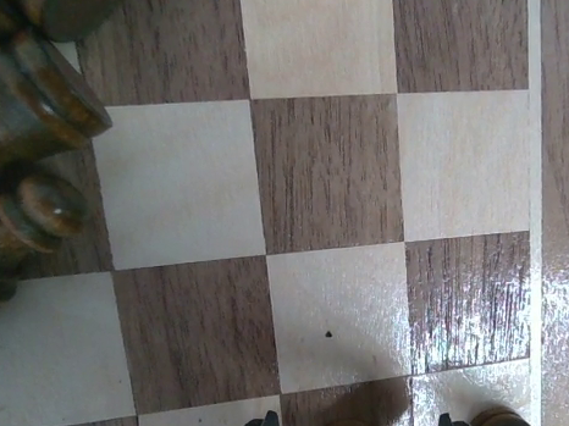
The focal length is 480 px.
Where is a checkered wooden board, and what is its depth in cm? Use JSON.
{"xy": [304, 245], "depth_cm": 10.0}
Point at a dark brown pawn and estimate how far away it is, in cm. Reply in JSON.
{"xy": [31, 106], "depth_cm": 7.2}
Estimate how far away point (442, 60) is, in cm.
9.9
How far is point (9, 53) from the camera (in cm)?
7.1
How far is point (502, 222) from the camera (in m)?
0.107
